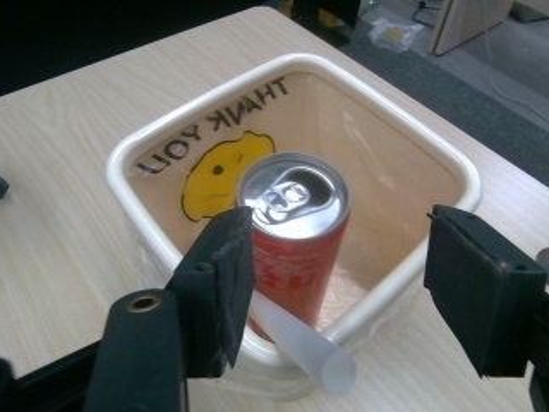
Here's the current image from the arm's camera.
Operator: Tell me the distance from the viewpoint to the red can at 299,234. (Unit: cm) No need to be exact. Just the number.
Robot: 17
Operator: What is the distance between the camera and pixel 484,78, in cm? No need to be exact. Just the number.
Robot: 150
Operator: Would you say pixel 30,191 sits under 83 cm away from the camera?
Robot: Yes.
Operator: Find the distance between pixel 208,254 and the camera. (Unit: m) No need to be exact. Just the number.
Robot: 0.08
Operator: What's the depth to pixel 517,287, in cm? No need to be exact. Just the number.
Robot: 6
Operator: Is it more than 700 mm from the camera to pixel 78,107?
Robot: No.
